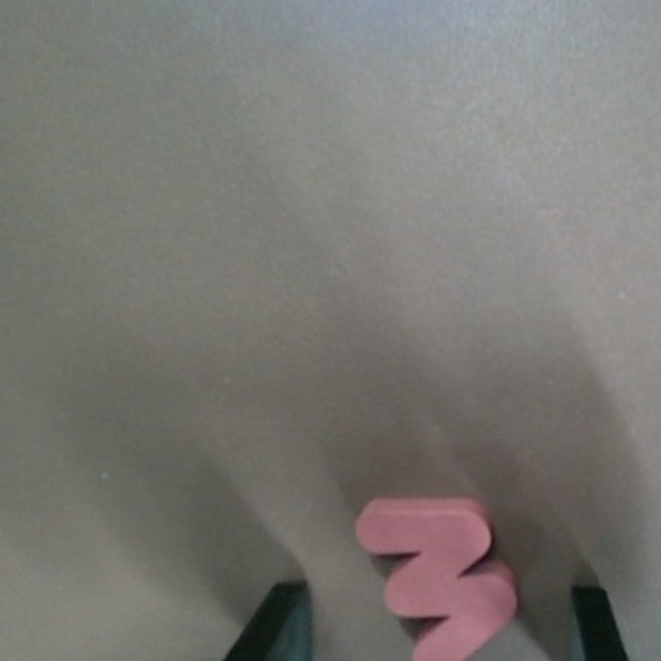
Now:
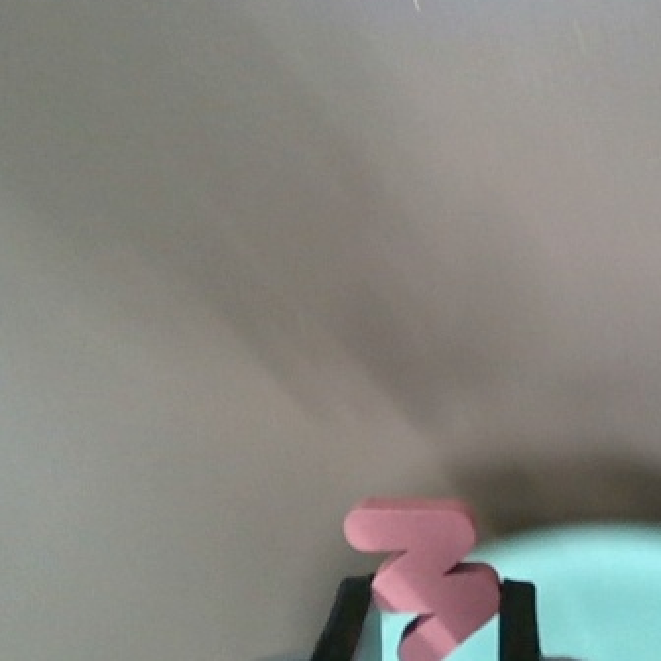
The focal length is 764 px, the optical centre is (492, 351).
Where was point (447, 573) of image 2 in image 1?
moved
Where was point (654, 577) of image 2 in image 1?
out of view
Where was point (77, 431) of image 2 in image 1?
out of view
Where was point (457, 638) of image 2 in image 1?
moved
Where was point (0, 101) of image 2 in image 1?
[19, 658]
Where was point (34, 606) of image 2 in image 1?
out of view
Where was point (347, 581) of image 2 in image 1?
on the gripper
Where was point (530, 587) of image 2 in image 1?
on the gripper
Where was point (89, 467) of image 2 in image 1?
out of view
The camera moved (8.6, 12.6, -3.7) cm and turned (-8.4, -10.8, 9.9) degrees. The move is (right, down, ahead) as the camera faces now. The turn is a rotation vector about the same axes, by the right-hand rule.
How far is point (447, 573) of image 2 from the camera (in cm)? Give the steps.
Match in image 1: it moved, so can't triangulate
Estimated depth ≈ 15.0 cm
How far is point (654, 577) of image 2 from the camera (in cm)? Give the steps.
Match in image 1: out of view, so can't triangulate
Estimated depth ≈ 21.9 cm
